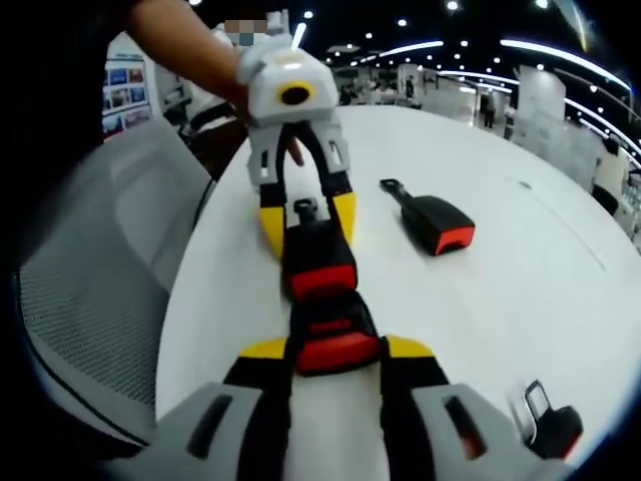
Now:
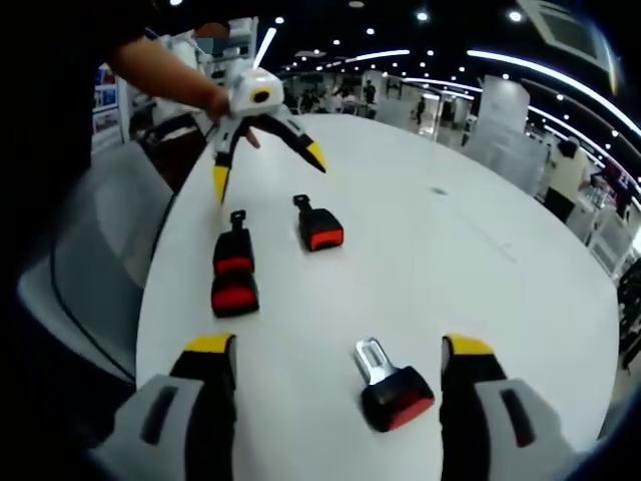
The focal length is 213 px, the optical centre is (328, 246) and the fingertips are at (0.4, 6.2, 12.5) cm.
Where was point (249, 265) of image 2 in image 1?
[353, 274]
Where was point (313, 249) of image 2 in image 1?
[438, 251]
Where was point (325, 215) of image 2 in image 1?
[439, 206]
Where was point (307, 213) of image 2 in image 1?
[413, 203]
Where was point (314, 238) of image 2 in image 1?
[443, 238]
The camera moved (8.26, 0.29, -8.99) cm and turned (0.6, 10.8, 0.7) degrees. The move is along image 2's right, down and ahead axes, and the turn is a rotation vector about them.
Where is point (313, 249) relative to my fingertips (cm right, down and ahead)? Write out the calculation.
Match in image 1: (438, 251)
Lens distortion: too large to triangulate
Depth ≈ 27.5 cm
Right of the camera = (x − centre x) × depth / focal length = (313 − 328) × 27.5 / 213 = -1.9 cm
Down from the camera = (y − centre y) × depth / focal length = (249 − 246) × 27.5 / 213 = 0.4 cm
From the fingertips = (right, down, depth) − fingertips = (-1.9, 0.4, 27.5) − (0.4, 6.2, 12.5) = (-2.3, -5.8, 15.0) cm
Is that point where the fingertips would close? no
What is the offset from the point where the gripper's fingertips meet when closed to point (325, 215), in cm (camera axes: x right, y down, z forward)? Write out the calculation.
Match in image 1: (439, 206)
Lens distortion: too large to triangulate
Depth ≈ 29.5 cm
Right of the camera = (x − centre x) × depth / focal length = (325 − 328) × 29.5 / 213 = -0.4 cm
Down from the camera = (y − centre y) × depth / focal length = (215 − 246) × 29.5 / 213 = -4.3 cm
From the fingertips = (right, down, depth) − fingertips = (-0.4, -4.3, 29.5) − (0.4, 6.2, 12.5) = (-0.8, -10.5, 17.0) cm
Is that point where the fingertips would close? no
